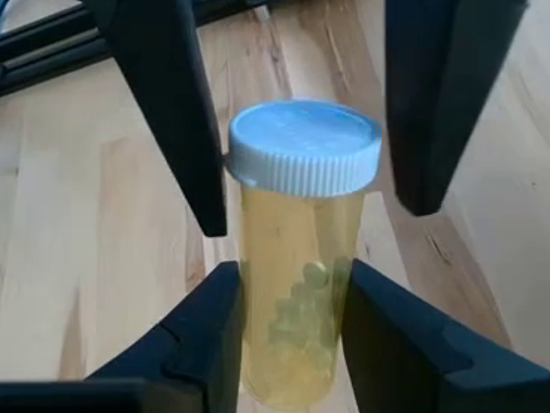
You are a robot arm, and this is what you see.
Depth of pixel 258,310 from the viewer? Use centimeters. 9.3
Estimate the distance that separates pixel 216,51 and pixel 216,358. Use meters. 0.405
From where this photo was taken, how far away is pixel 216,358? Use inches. 2.6
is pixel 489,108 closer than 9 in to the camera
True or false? false
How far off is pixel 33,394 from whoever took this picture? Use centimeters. 3.4
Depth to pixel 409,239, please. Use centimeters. 31.7
